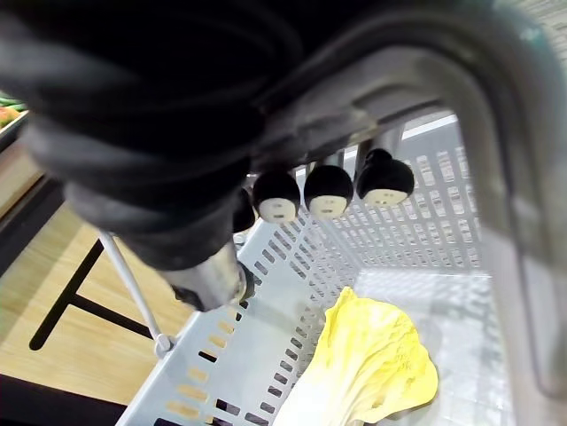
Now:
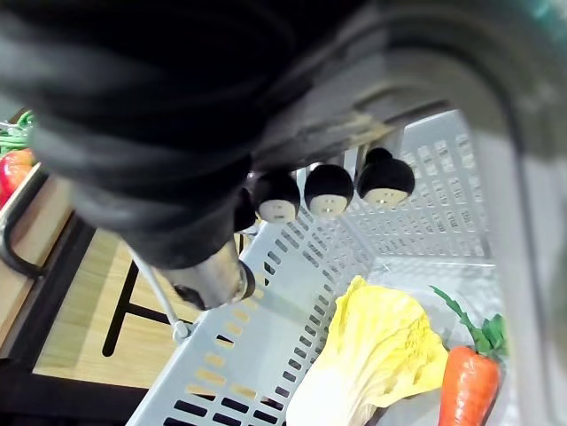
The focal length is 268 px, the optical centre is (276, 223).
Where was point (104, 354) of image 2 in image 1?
[31, 347]
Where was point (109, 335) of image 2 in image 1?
[42, 326]
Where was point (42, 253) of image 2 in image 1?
out of view
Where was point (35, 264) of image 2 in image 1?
out of view
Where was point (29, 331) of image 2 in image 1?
out of view
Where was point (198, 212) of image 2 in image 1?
on the gripper
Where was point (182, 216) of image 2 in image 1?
on the gripper
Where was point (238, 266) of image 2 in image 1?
on the gripper
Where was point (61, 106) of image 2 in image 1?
on the gripper
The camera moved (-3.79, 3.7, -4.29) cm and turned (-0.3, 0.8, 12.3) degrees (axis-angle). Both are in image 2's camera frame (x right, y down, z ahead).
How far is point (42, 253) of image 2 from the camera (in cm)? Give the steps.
In image 1: out of view, so can't triangulate
Estimated depth ≈ 36.1 cm
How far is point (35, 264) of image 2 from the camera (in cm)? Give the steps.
In image 1: out of view, so can't triangulate
Estimated depth ≈ 35.2 cm
